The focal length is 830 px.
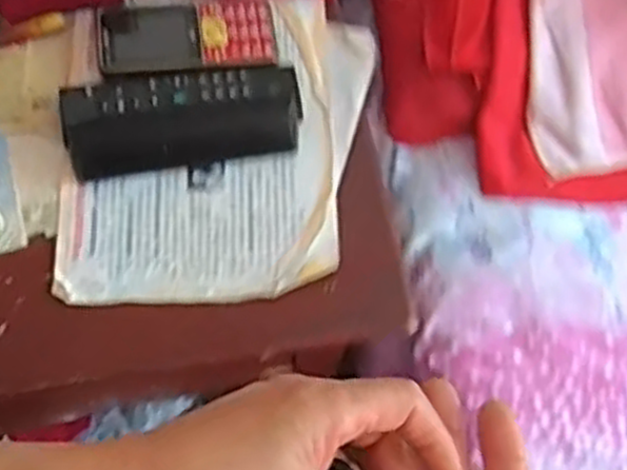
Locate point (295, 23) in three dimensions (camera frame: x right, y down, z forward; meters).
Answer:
(-0.013, -0.155, 0.599)

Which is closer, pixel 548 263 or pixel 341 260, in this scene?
pixel 341 260

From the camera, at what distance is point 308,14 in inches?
23.78

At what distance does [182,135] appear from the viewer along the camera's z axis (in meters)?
0.547

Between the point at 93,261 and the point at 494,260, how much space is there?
1.316 feet

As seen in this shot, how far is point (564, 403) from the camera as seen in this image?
75.0cm

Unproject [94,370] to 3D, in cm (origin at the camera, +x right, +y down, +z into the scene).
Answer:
(-13.3, 8.2, 50.8)

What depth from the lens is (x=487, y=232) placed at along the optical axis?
785mm

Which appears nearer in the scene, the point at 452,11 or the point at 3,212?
the point at 3,212

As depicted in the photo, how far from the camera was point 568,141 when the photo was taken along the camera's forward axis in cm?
79.8

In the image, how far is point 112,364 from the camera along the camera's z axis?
510 mm

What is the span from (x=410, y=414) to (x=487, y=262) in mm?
471

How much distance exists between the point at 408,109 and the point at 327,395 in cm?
52.3

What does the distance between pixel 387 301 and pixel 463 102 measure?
0.316 meters

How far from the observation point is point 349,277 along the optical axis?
0.534m

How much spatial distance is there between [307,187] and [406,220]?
0.263 metres

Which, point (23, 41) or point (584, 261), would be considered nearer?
point (23, 41)

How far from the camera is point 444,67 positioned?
77.4cm

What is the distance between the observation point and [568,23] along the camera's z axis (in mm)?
781

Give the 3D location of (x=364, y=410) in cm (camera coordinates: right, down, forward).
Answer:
(1.9, 6.7, 32.1)

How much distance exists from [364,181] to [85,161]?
0.601ft
